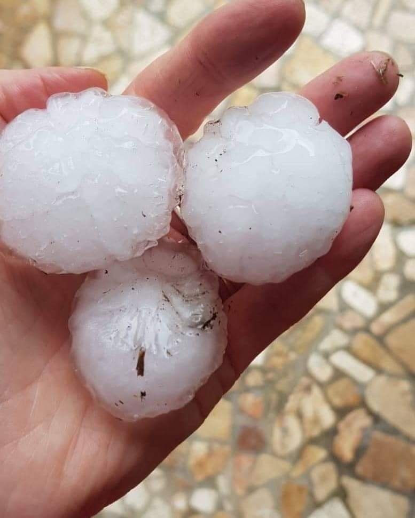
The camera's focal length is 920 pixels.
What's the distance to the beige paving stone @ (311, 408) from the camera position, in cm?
The depth is 115.2 cm.
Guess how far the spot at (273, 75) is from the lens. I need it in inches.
Its depth is about 49.5 in.
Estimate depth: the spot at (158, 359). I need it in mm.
About 809 mm.
